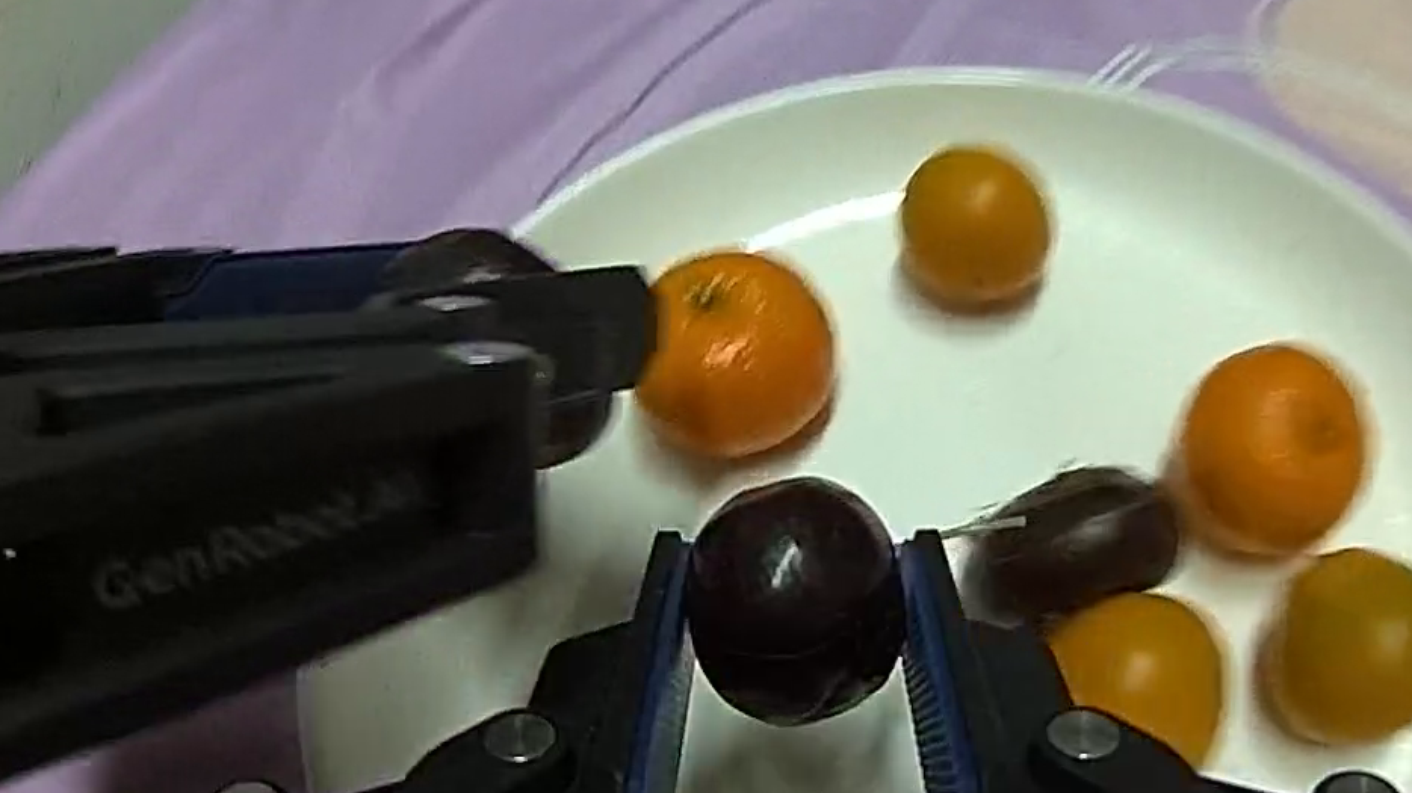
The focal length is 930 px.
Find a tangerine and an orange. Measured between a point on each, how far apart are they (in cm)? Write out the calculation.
Tangerine: pixel (971, 209), depth ≈ 20.2 cm
Orange: pixel (736, 379), depth ≈ 18.3 cm
Gap in the image plane ≈ 6.2 cm
Depth gap = 20.2 - 18.3 = 1.9 cm
Total distance = √(gap in the image plane² + depth gap²) = √(6.2² + 1.9²) = 6.5 cm
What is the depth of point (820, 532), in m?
0.108
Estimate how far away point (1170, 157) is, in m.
0.219
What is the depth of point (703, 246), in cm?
23.2
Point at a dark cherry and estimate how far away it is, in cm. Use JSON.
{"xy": [795, 610], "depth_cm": 10.3}
